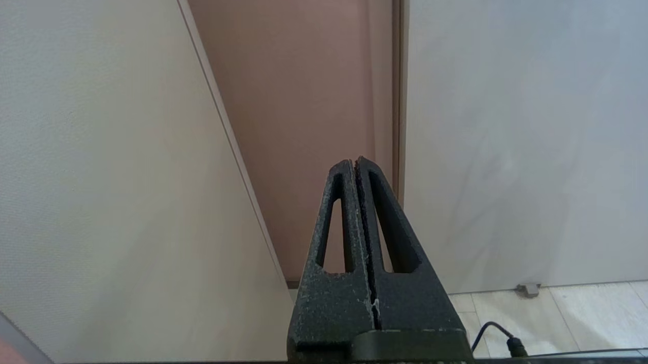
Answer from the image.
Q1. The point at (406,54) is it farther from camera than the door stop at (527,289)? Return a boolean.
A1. false

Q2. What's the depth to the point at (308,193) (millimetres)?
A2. 762

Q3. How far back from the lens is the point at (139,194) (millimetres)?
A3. 329

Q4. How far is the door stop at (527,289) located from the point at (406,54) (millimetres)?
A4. 647

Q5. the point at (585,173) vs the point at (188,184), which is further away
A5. point at (585,173)

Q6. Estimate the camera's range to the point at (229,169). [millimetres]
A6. 538

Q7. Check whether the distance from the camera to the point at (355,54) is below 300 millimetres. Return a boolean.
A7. false

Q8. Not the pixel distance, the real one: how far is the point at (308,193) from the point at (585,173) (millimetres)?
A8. 559

